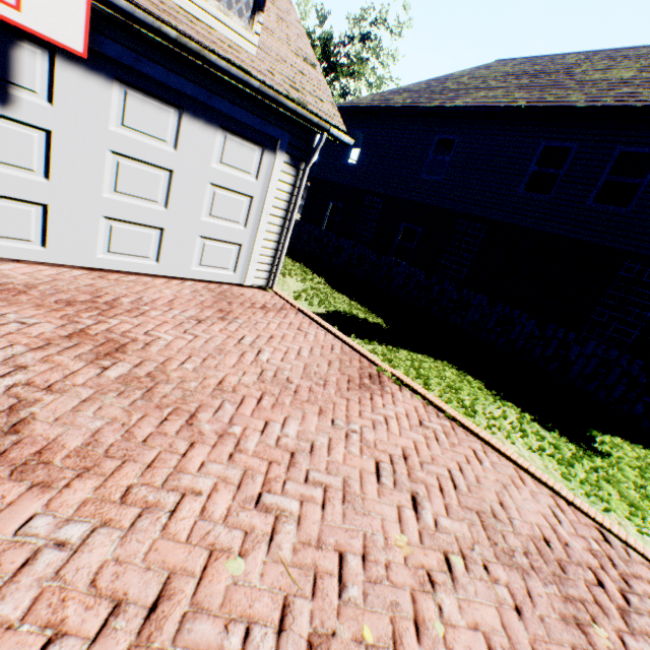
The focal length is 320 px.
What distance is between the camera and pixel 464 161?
12.1m

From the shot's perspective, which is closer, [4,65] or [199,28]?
[4,65]

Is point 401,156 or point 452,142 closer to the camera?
point 401,156

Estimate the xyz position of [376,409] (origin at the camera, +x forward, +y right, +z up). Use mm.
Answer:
(4156, 656, -1085)

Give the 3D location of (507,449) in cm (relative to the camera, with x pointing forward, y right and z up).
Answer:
(420, 236, -161)

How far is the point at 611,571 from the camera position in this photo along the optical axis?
2939 millimetres

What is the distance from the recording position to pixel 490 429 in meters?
4.74

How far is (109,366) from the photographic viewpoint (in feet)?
10.6

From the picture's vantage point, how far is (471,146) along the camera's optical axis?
1195cm

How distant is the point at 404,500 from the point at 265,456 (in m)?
1.30

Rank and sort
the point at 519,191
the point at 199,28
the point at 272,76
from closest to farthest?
the point at 199,28 → the point at 272,76 → the point at 519,191

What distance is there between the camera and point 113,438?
248cm

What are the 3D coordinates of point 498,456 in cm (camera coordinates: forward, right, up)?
(410, 219, -166)

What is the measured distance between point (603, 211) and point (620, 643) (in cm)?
1059

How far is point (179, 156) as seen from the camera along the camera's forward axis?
5164mm

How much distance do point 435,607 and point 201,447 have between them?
79.0 inches

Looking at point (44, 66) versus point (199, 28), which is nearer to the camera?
point (44, 66)

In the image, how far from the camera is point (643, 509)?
3932 mm

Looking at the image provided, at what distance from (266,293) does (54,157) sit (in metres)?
3.97

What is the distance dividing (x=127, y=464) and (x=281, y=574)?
1.31 m

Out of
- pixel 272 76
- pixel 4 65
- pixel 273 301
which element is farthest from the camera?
pixel 273 301

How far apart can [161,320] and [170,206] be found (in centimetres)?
215

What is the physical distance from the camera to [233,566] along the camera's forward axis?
6.37ft
